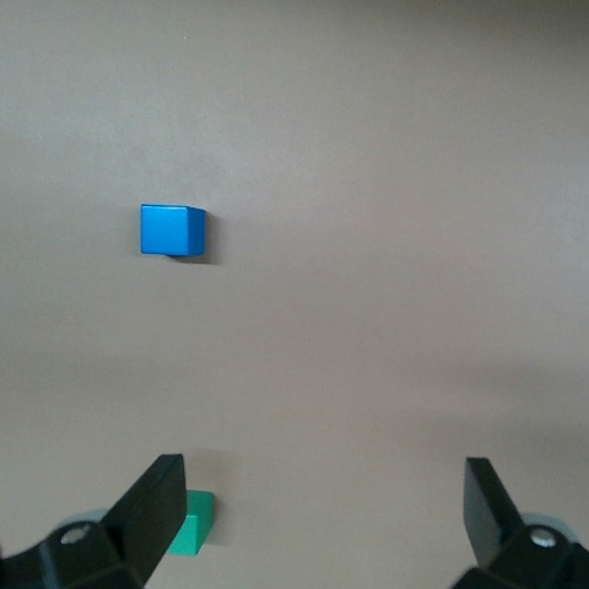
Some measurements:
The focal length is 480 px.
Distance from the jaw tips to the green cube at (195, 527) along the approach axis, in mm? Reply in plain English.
The along-axis distance from the fingertips to the green cube at (195, 527) works out to 329 millimeters.
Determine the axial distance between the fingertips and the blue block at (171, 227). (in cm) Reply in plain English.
Counting only the direction the gripper points, the blue block at (171, 227) is ahead of the jaw tips by 33.3 centimeters.
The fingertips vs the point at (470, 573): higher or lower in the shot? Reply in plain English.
The fingertips are higher in the shot.
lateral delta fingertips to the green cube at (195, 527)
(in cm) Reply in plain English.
I need to move sideways to line up with the green cube at (195, 527), and the move is 16.8 centimeters left.
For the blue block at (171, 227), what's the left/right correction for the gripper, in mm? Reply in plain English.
Taken left-right from the claw, the blue block at (171, 227) is located 180 millimeters left.
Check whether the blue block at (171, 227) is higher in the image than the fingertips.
Yes.
